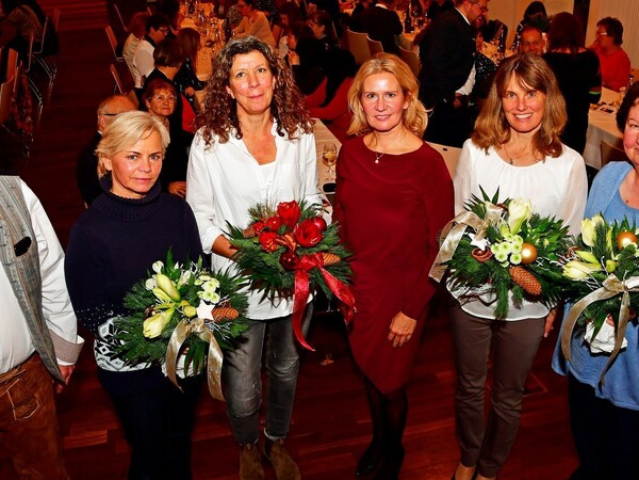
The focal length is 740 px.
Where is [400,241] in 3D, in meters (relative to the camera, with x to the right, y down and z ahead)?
(0.32, 0.01, 2.94)

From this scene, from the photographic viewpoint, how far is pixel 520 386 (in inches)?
120

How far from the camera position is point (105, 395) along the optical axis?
162 inches

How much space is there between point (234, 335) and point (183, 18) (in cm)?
818

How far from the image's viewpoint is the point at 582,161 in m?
2.90

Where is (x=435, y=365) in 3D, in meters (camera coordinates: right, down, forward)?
(0.67, 0.73, 4.34)

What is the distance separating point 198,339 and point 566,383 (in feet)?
8.11

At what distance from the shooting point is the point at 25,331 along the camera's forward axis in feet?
8.27

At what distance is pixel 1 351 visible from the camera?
2.46 metres

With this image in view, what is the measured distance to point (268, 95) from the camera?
9.57ft

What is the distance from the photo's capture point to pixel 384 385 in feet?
10.4

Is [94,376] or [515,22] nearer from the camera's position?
[94,376]

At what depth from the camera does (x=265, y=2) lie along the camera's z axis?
385 inches

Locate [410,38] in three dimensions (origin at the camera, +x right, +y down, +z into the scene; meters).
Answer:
(1.15, -2.55, 9.48)

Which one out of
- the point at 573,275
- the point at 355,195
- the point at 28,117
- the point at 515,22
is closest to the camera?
the point at 573,275

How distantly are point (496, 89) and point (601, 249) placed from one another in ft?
2.56

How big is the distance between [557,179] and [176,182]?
236cm

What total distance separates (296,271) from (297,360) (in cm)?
73

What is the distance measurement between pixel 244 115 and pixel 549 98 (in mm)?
1172

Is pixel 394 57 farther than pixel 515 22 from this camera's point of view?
No

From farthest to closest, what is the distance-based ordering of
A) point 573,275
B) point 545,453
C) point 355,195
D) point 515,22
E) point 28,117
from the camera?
point 515,22 → point 28,117 → point 545,453 → point 355,195 → point 573,275

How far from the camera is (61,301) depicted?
2671mm
